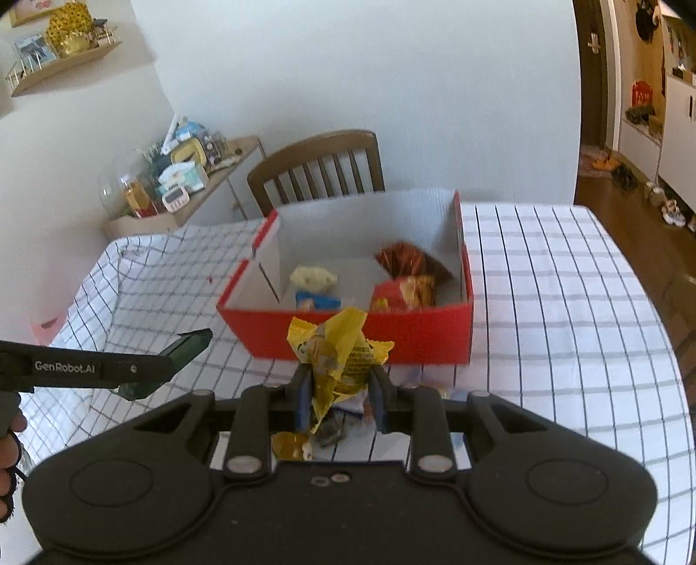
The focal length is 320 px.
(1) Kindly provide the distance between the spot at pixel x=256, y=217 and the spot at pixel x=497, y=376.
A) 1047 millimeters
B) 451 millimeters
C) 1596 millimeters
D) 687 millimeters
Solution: A
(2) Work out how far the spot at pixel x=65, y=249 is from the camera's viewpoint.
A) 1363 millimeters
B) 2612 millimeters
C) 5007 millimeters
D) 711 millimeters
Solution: D
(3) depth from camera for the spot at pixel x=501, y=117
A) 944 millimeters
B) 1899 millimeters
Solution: A
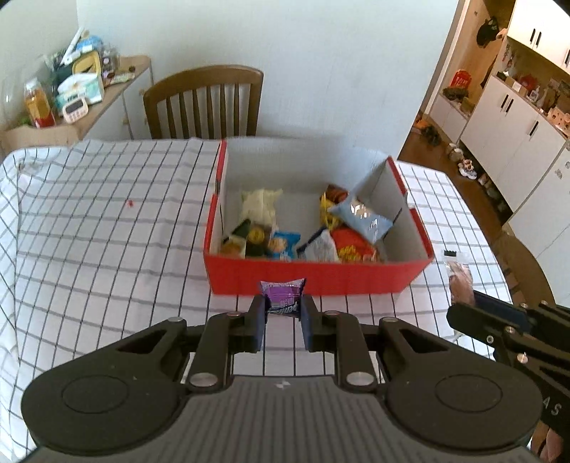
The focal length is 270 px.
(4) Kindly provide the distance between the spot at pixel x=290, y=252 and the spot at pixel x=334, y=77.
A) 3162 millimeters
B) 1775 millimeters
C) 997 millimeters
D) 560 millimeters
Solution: C
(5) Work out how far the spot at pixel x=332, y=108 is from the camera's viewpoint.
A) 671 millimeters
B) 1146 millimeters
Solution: B
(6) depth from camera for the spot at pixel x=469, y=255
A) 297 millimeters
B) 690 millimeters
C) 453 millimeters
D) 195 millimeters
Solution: C
